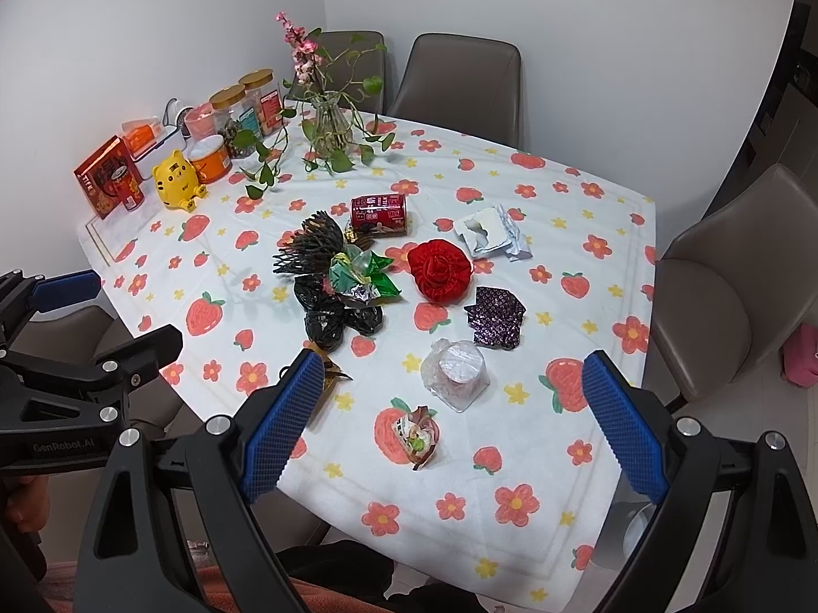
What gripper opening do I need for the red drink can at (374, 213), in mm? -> 63 millimetres.
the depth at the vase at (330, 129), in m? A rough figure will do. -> 0.68 metres.
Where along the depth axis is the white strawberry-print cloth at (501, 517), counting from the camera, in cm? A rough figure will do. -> 32 centimetres.
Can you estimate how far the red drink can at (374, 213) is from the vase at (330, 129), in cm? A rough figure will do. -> 28 centimetres.
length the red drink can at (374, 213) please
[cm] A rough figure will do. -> 9 centimetres.
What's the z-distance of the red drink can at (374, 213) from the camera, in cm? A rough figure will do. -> 54 centimetres.
